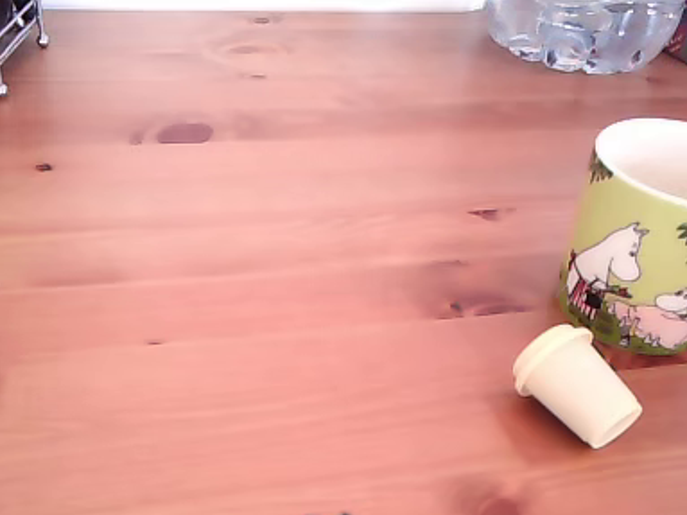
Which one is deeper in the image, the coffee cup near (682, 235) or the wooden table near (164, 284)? the wooden table
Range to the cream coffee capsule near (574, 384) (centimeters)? 31.9 cm
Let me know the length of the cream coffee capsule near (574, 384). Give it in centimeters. 4.9 cm
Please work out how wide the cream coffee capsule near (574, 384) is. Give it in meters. 0.029 m
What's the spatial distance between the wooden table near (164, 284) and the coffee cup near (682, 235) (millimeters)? 226 mm
